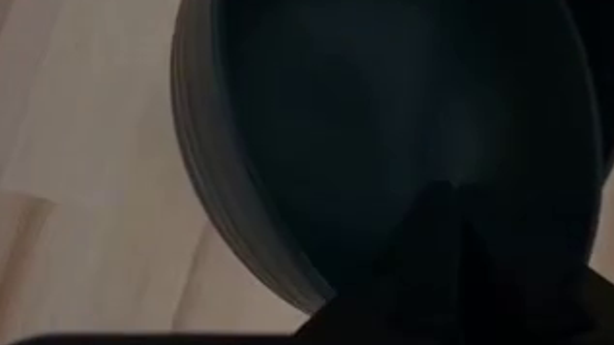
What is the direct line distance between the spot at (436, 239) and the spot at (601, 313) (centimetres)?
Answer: 2.4
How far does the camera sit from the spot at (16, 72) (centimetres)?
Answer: 30.8
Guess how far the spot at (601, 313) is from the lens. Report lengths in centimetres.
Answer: 6.1
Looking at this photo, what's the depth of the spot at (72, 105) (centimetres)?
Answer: 31.4
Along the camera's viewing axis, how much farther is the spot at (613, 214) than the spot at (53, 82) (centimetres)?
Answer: 6.9
